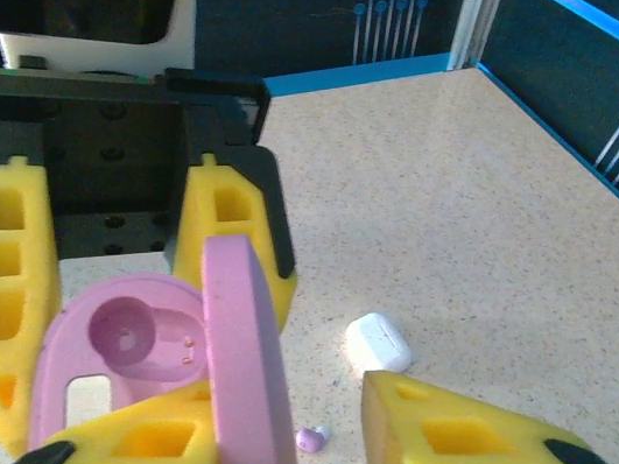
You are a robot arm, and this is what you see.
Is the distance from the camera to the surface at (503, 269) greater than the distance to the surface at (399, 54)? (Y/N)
N.

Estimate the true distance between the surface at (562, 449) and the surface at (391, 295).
41.3 centimeters.

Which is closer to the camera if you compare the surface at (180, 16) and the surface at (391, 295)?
The surface at (180, 16).

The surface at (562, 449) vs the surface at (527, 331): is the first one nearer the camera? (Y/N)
Y.

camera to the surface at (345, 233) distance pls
52.2 centimeters.

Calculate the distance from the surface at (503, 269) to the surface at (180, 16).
45.3 centimeters.

